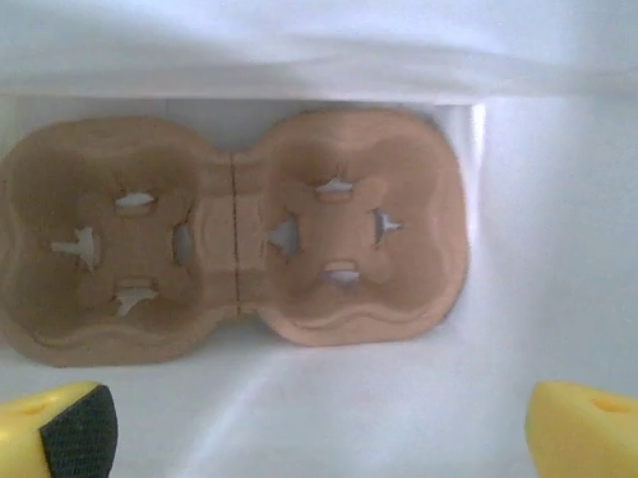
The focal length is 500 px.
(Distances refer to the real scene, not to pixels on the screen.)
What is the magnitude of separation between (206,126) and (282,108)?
0.040 metres

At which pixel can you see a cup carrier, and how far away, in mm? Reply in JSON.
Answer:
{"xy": [230, 232], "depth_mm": 230}

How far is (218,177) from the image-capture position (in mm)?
229

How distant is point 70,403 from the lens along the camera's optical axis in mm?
80

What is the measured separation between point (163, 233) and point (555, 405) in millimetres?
203

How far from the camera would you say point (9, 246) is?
21.5 centimetres

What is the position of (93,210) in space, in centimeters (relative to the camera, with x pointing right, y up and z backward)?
(-11.1, 1.4, -24.2)

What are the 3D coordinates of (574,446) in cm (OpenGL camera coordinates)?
(4.0, -3.2, -7.9)

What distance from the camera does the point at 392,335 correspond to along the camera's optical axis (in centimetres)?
23.3

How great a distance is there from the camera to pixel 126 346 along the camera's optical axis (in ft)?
0.689

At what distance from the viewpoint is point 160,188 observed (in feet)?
0.794

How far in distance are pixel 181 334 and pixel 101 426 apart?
128mm

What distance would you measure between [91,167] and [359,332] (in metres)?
0.145

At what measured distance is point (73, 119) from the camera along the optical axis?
0.240 metres

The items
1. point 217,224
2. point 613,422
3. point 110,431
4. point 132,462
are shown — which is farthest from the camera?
point 217,224

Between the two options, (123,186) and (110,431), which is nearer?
(110,431)

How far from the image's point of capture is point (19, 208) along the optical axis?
0.719ft
